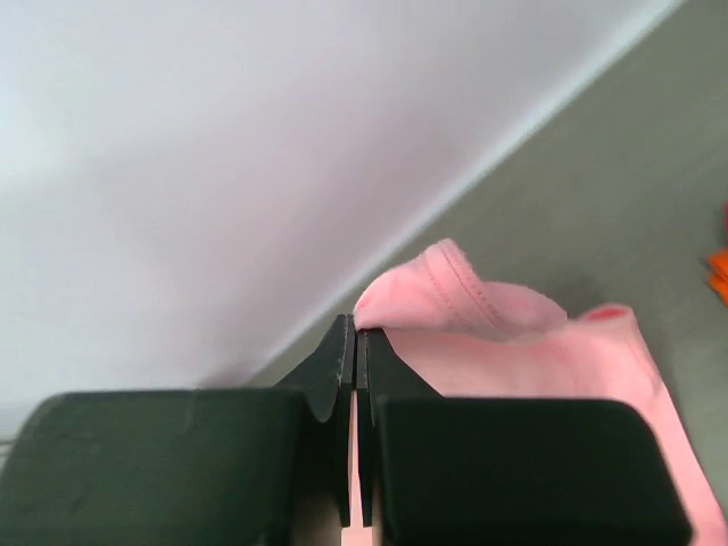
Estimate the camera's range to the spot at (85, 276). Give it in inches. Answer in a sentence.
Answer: The camera sees the spot at (85, 276) at a depth of 19.2 inches.
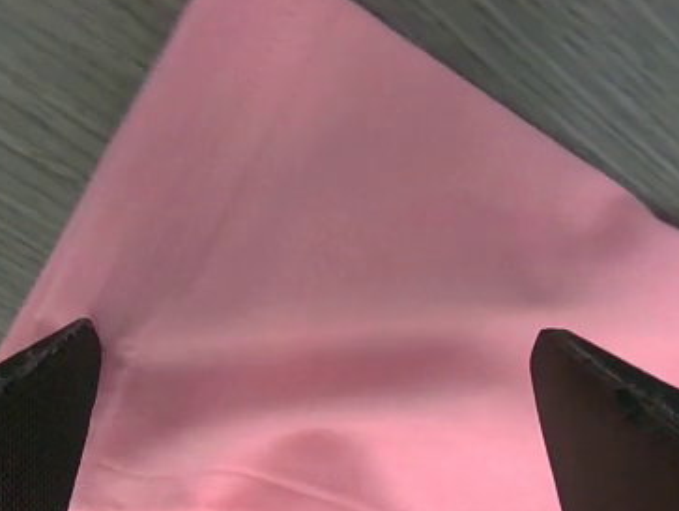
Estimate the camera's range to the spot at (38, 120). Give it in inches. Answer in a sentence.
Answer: The camera sees the spot at (38, 120) at a depth of 5.6 inches.
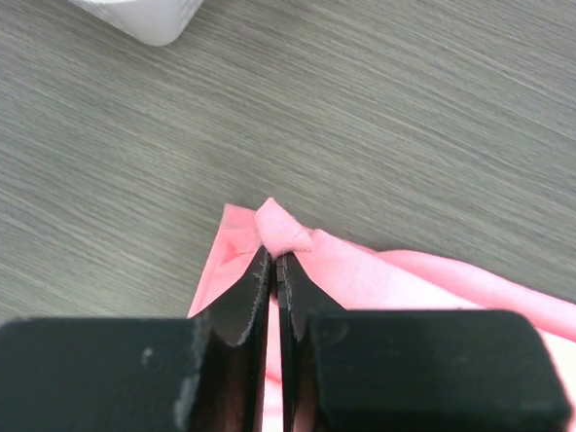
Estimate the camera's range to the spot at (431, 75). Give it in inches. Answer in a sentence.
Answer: The camera sees the spot at (431, 75) at a depth of 10.5 inches.
